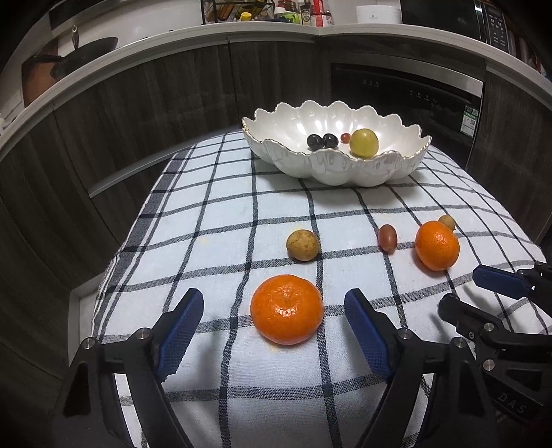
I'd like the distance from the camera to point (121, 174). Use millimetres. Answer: ~545 millimetres
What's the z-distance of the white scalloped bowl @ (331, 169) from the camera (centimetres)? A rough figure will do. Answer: ~20 centimetres
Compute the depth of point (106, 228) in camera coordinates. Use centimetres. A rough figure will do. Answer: ~60 centimetres
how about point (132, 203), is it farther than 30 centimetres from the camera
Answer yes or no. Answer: Yes
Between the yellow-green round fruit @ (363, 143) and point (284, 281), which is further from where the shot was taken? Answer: The yellow-green round fruit @ (363, 143)
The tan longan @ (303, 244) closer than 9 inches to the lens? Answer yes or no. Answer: Yes
